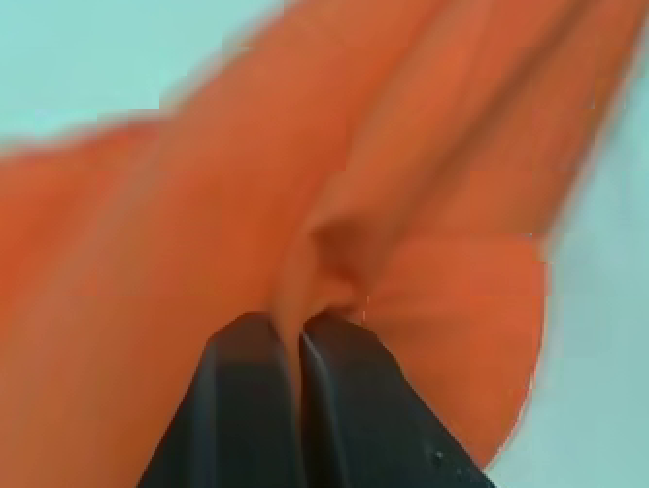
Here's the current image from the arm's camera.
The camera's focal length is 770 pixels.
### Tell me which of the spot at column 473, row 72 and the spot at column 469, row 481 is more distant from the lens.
The spot at column 473, row 72.

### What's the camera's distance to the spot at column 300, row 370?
3.2 inches.

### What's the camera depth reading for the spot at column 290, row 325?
3.5 inches.

